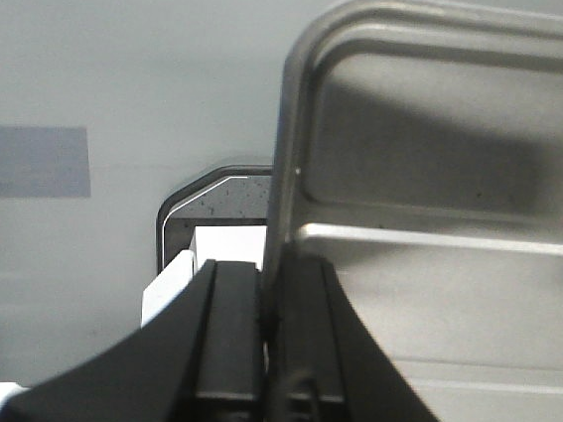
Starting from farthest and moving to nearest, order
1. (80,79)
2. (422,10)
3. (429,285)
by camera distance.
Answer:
(80,79), (429,285), (422,10)

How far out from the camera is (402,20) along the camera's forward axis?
0.117 metres

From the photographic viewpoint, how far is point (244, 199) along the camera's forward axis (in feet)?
2.978

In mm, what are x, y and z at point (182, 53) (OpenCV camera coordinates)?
(-179, -285, 864)

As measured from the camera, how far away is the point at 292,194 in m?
0.129

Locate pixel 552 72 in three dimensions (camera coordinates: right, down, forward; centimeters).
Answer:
(7.1, -3.6, 13.1)

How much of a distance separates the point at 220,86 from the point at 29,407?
0.878m

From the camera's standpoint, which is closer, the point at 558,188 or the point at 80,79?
the point at 558,188

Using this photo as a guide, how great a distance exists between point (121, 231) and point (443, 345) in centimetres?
87.7

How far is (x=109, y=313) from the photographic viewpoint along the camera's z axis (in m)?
1.032

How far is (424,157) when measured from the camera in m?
0.125

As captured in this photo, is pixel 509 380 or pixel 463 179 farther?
pixel 509 380

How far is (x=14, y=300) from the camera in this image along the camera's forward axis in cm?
105.1

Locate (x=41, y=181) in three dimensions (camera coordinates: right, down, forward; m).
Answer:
(-0.457, -0.057, 0.913)

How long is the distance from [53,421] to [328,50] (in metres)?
0.095

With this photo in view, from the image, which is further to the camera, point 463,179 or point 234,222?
point 234,222

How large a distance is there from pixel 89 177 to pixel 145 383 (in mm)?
910

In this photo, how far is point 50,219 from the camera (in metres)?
0.934

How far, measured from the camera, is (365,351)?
0.087 metres

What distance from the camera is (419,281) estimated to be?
5.77 inches

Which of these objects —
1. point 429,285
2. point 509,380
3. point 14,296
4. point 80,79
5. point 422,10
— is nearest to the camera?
point 422,10

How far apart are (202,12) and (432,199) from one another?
0.855 metres
